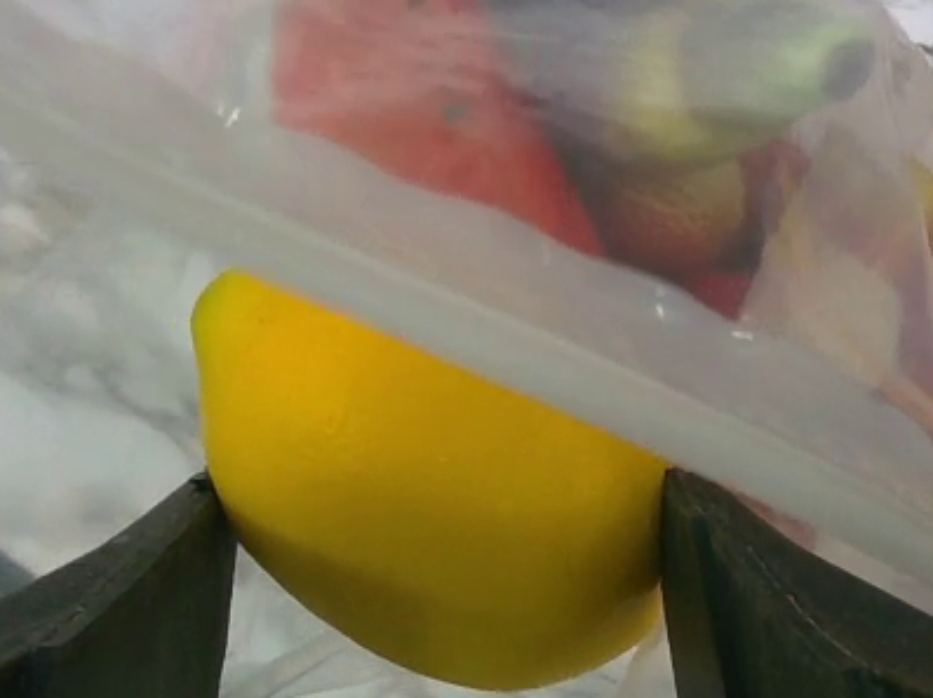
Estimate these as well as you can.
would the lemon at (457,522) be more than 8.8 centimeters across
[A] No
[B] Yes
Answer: [A] No
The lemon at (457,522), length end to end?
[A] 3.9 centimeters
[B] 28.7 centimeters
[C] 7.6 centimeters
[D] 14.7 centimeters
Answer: [C] 7.6 centimeters
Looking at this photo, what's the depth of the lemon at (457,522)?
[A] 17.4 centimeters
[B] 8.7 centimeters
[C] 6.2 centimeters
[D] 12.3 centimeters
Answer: [D] 12.3 centimeters
